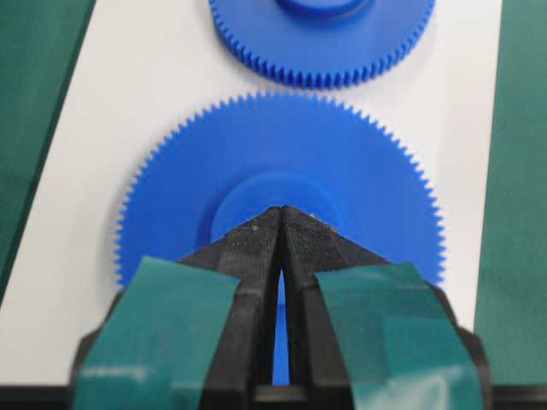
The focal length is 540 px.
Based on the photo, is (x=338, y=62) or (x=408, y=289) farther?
(x=338, y=62)

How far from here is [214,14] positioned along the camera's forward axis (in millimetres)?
281

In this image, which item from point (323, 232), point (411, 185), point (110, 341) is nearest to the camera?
point (110, 341)

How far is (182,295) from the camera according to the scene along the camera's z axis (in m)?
0.08

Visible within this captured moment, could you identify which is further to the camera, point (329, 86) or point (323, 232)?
point (329, 86)

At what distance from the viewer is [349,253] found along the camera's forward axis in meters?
0.11

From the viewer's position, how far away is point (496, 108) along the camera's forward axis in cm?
27.0

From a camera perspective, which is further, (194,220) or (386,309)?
(194,220)

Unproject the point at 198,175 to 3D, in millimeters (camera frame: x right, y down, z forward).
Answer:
(-32, -13, 264)

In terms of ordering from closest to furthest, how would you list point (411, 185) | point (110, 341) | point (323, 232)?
point (110, 341) → point (323, 232) → point (411, 185)

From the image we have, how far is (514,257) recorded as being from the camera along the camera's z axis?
251 mm

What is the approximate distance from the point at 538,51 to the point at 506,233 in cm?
9.6

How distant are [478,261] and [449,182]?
3.9 cm

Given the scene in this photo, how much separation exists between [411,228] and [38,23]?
224mm

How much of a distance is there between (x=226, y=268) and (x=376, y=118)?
0.623 ft

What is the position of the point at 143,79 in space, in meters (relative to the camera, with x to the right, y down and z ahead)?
(-0.062, -0.063, 0.280)

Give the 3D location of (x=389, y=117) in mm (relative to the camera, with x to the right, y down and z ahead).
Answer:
(62, -42, 270)

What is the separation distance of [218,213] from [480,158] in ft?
0.42

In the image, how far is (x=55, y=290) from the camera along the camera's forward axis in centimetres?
25.8

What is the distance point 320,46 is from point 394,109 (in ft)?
0.16

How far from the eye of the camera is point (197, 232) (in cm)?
25.8

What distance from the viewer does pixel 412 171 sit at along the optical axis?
0.846 ft

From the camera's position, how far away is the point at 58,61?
28.9cm
